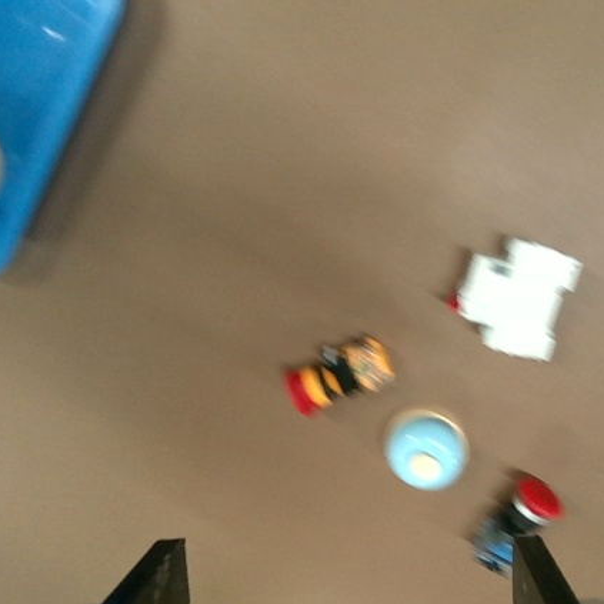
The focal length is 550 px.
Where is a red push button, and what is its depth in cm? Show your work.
Location: (519, 521)
Edge pixels: (483, 561), (548, 485)
Size in the image = √((548 − 483)² + (561 − 485)²) = 100 px
Real size ≈ 8.0 cm
Distance = focal length × real size / size in the image = 550 × 8.0 / 100 = 44.0 cm
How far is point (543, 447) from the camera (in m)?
0.447
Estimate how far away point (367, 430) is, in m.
0.458
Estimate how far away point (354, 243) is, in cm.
41.5
